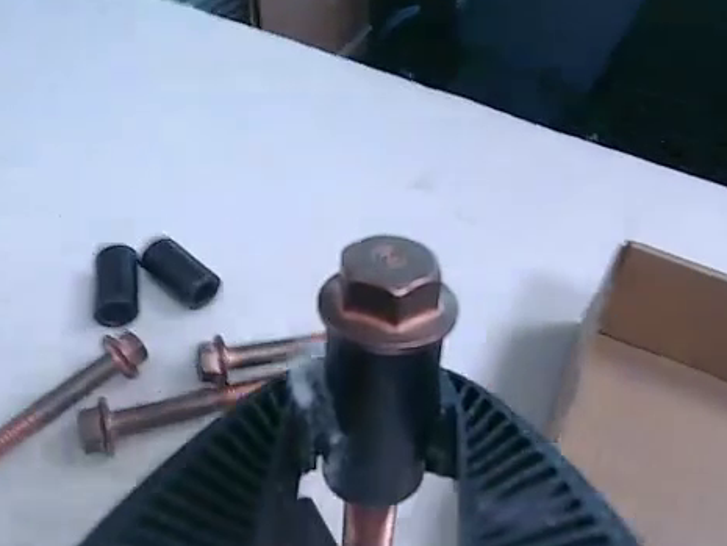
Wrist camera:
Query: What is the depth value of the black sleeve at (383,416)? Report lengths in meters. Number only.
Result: 0.112
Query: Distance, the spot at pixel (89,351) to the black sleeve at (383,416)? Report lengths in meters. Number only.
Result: 0.207
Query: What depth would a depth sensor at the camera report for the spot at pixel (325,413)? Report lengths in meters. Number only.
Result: 0.115
